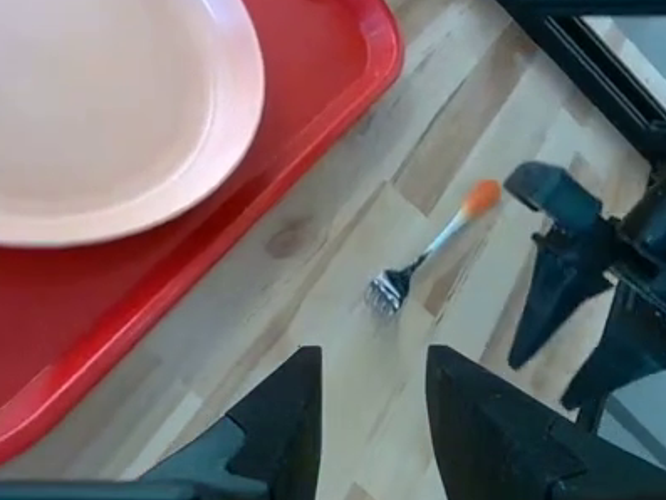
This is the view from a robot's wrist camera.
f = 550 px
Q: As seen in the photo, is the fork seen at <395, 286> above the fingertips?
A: yes
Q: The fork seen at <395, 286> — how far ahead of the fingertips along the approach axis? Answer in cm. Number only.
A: 24.9
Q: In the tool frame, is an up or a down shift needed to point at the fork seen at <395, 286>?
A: down
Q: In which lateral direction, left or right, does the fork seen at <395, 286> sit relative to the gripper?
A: right
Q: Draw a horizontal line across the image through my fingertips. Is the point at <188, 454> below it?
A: yes
